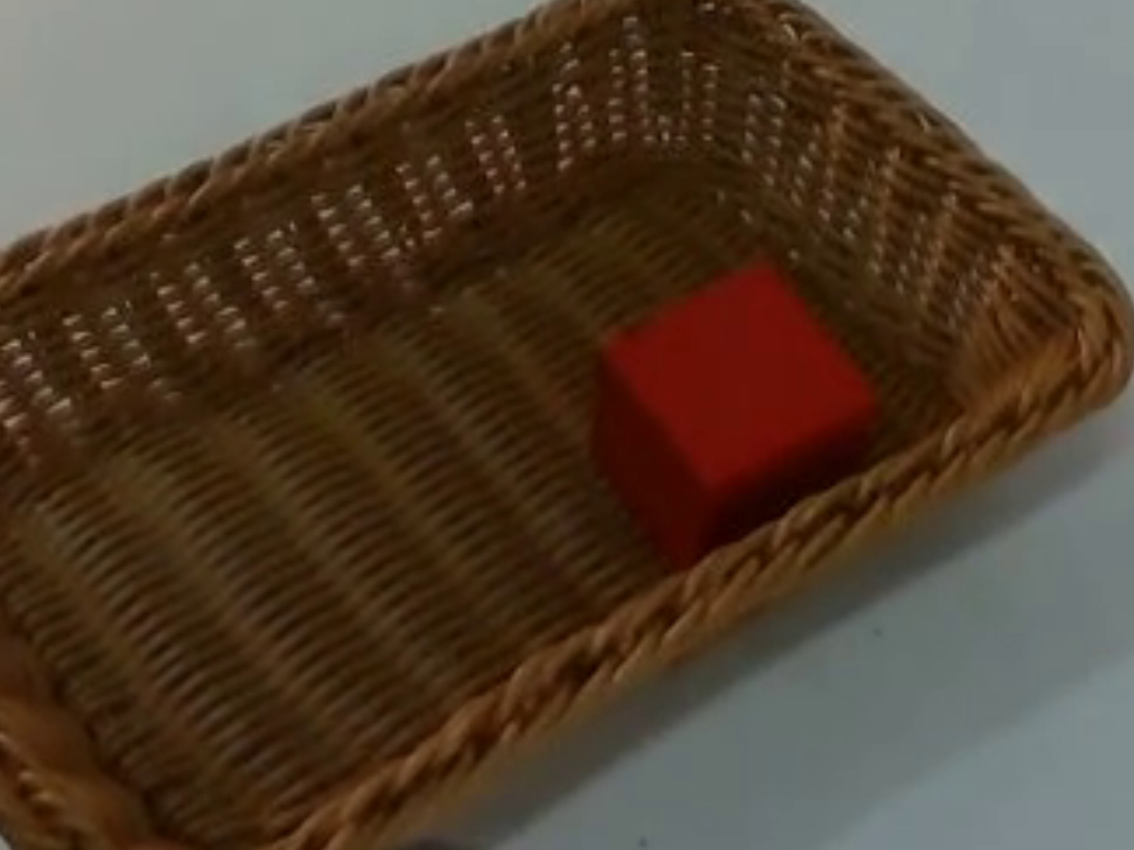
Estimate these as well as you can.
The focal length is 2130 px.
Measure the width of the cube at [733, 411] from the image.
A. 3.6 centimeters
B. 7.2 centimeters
B. 7.2 centimeters
